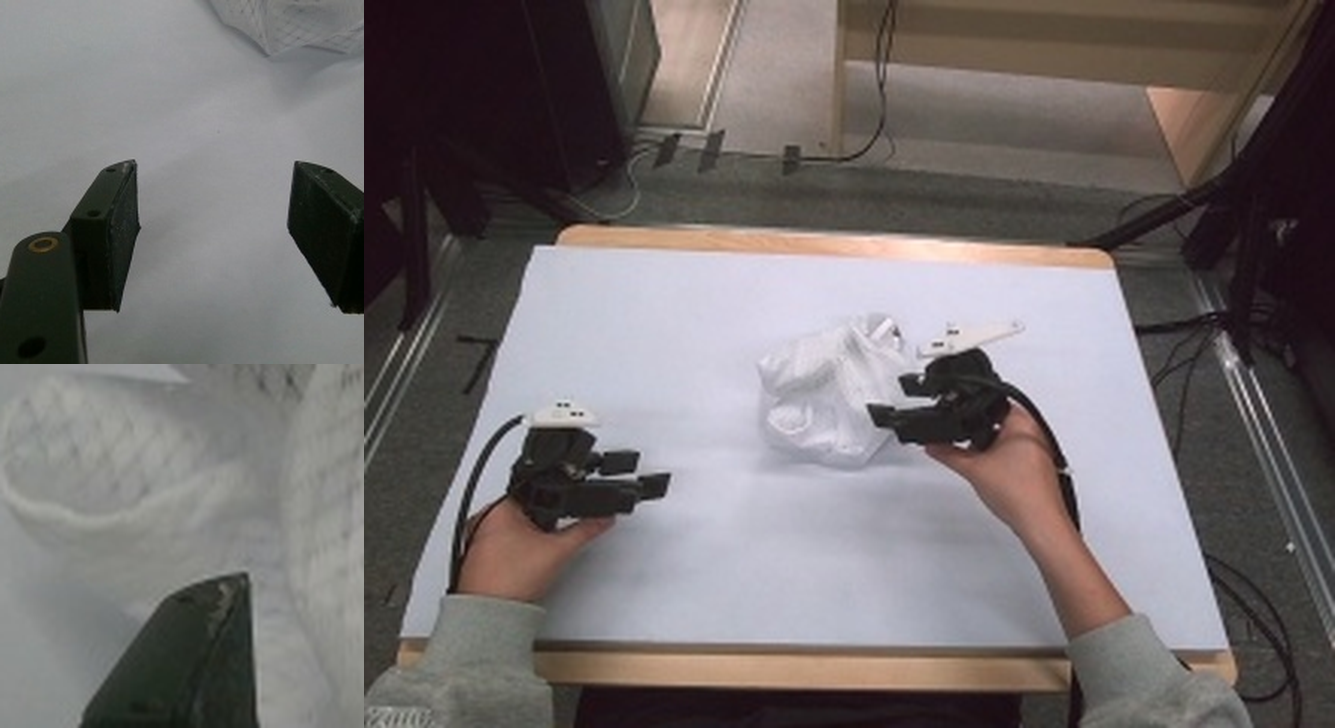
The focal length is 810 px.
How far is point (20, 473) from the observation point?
0.197m

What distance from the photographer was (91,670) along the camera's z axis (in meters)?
0.229

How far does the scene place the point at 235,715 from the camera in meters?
0.092

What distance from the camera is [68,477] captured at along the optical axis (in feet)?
0.629

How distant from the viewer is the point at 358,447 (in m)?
0.155

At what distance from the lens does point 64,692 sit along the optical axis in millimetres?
227

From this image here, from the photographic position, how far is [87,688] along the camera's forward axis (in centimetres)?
22.5

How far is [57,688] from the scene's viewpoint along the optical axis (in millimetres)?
228
